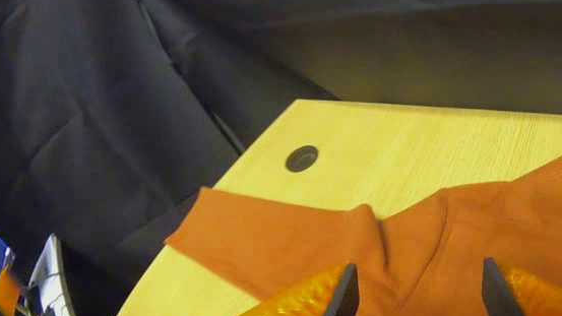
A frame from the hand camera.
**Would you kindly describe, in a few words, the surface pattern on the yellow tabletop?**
Fine, light wood grain

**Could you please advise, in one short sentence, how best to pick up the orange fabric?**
Gently pinch one of its raised folds and lift slowly so it doesn't snag or drag.

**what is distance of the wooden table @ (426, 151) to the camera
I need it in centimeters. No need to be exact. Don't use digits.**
Thirty-six centimetres

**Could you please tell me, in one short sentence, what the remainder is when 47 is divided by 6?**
The remainder is 5.

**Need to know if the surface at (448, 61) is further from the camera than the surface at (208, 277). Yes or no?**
No

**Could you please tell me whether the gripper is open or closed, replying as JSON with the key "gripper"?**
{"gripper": "open"}

